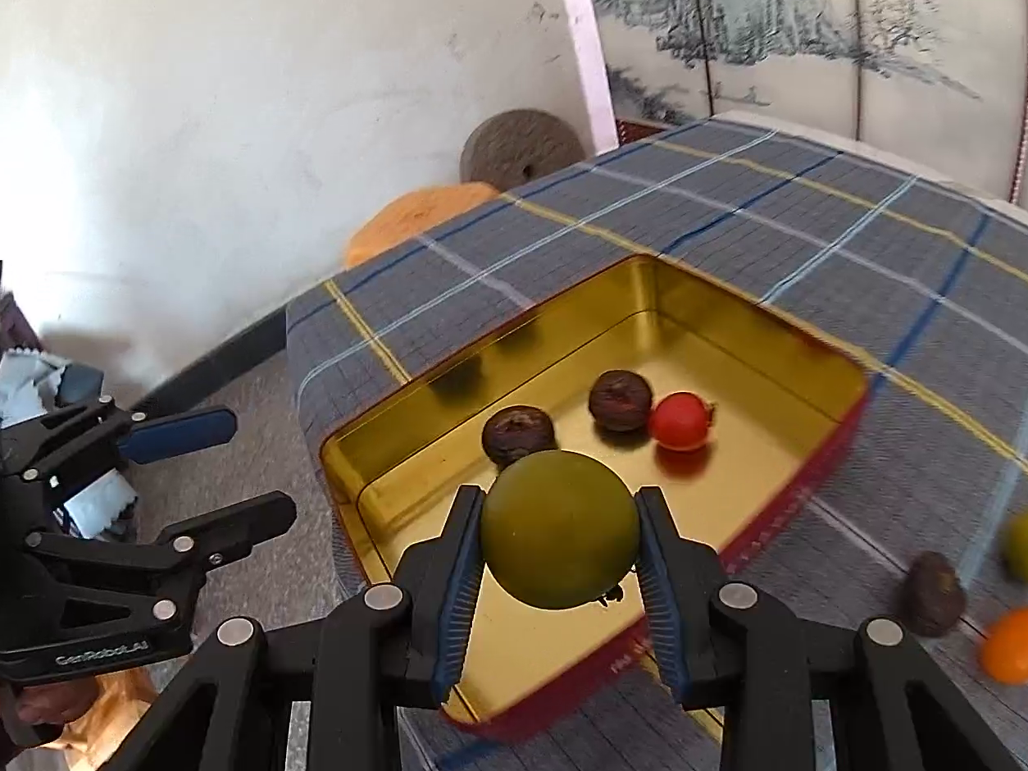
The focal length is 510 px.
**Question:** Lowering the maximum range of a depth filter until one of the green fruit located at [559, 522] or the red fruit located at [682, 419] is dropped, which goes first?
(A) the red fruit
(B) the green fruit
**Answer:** A

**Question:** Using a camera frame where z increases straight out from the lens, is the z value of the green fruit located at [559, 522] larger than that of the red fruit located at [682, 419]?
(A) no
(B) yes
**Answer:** A

